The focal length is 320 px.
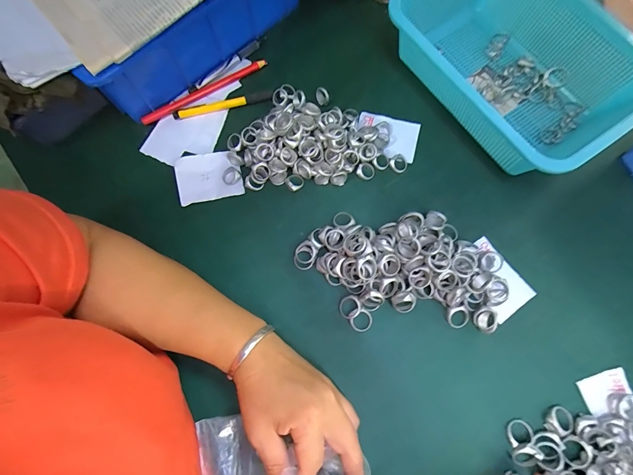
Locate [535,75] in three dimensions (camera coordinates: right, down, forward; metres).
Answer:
(0.273, -0.202, 0.393)

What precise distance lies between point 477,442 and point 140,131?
1.648ft

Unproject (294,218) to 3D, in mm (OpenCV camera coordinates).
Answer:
(-25, -22, 360)

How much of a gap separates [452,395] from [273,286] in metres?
0.211

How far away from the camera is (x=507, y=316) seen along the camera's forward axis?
0.332 meters

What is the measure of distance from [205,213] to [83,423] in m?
0.224

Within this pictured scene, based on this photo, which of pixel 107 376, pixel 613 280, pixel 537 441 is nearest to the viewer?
pixel 107 376

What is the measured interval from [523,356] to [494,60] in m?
0.359

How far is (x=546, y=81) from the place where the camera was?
390 millimetres

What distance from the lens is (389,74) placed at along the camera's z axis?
0.413 meters

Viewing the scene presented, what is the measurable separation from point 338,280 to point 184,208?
0.195 meters

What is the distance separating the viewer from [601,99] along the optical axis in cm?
36.7

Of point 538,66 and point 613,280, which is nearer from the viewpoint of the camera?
point 613,280

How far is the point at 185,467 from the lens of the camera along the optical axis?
252 mm

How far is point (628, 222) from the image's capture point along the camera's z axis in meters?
0.363

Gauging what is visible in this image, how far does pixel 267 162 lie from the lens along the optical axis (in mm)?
356

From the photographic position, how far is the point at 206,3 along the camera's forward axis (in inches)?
12.81

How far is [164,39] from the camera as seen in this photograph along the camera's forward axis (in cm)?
32.6

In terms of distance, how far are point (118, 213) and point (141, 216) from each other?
0.037m

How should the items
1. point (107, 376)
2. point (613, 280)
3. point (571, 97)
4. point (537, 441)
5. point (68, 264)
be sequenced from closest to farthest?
point (107, 376) → point (68, 264) → point (537, 441) → point (613, 280) → point (571, 97)

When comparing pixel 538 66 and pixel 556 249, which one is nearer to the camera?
pixel 556 249

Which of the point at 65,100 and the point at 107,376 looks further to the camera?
the point at 65,100

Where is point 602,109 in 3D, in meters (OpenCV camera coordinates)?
(0.331, -0.148, 0.364)
